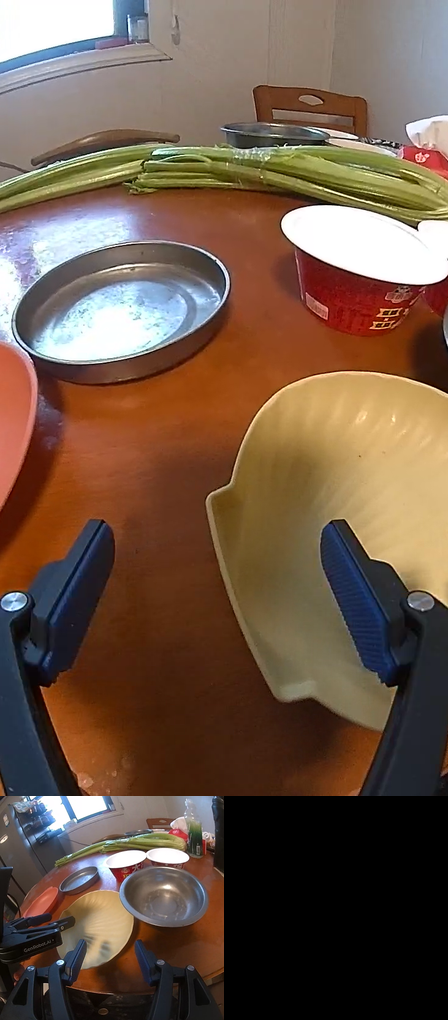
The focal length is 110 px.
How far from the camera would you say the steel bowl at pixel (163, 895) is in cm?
19.0 centimeters or so.
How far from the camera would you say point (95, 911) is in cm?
19.9 centimeters or so.
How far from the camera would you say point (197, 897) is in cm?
13.1 centimeters or so.
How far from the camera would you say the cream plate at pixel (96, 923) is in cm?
18.3 centimeters or so.
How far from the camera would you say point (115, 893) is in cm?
18.3 centimeters or so.
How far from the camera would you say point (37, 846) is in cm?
75.1 centimeters or so.
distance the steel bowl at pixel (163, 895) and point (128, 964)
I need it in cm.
Just about 14.1 centimeters.
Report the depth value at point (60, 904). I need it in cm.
It's roughly 27.8 centimeters from the lens.
